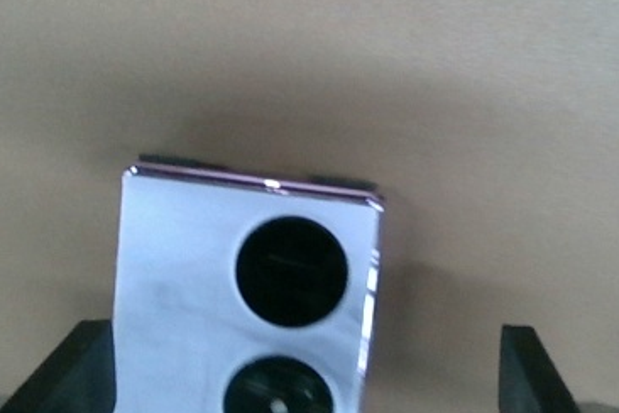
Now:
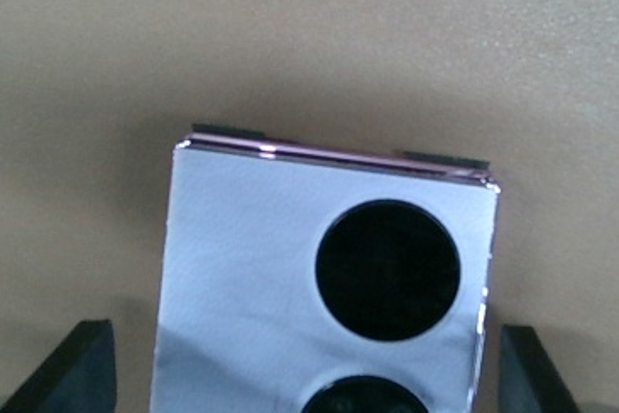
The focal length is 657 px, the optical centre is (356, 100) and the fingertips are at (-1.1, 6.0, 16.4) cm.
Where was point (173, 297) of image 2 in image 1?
[124, 292]
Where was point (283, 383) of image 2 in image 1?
[212, 361]
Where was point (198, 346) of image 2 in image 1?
[144, 331]
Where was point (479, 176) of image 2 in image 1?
[366, 196]
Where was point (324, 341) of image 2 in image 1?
[242, 328]
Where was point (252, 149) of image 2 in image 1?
[184, 175]
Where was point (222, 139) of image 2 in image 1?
[160, 167]
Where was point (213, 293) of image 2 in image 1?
[155, 290]
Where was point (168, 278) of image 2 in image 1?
[120, 278]
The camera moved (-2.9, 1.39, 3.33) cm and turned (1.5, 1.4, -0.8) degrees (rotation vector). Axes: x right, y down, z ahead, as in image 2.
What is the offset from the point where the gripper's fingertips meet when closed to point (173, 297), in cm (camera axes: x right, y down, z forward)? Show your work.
Match in image 1: (124, 292)
Lens distortion: small
Corrected for the turn = (124, 292) rotated by (-1.5, -1.4, 0.8) degrees = (101, 309)
Shift in x = 101 − 173 = -72 px
Pixels from centre = 101 − 356 = -255 px
Depth = (focal length × move right − pixels from centre × move ahead) / shift = (657 × (-2.9) − (-255) × 3.33) / (-72) = (-1905.3 − (-849.15)) / (-72) = -1056.15 / (-72) = 14.7 cm
Right of the camera = (x − centre x) × depth / focal length = (173 − 356) × 14.7 / 657 = -4.1 cm
Down from the camera = (y − centre y) × depth / focal length = (297 − 100) × 14.7 / 657 = 4.4 cm
From the fingertips = (right, down, depth) − fingertips = (-4.1, 4.4, 14.7) − (-1.1, 6.0, 16.4) = (-3.0, -1.6, -1.7) cm
If I closed now, would that point be between the fingertips? maybe
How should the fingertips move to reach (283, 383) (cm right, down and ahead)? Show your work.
Match in image 1: (212, 361)
Lens distortion: small
Corrected for the turn = (212, 361) rotated by (-1.5, -1.4, 0.8) degrees = (190, 381)
Shift in x = 190 − 283 = -93 px
Pixels from centre = 190 − 356 = -166 px
Depth = (focal length × move right − pixels from centre × move ahead) / shift = (657 × (-2.9) − (-166) × 3.33) / (-93) = (-1905.3 − (-552.78)) / (-93) = -1352.52 / (-93) = 14.5 cm
Right of the camera = (x − centre x) × depth / focal length = (283 − 356) × 14.5 / 657 = -1.6 cm
Down from the camera = (y − centre y) × depth / focal length = (383 − 100) × 14.5 / 657 = 6.2 cm
From the fingertips = (right, down, depth) − fingertips = (-1.6, 6.2, 14.5) − (-1.1, 6.0, 16.4) = (-0.5, 0.2, -1.9) cm
If I closed now, would that point be between the fingertips? yes
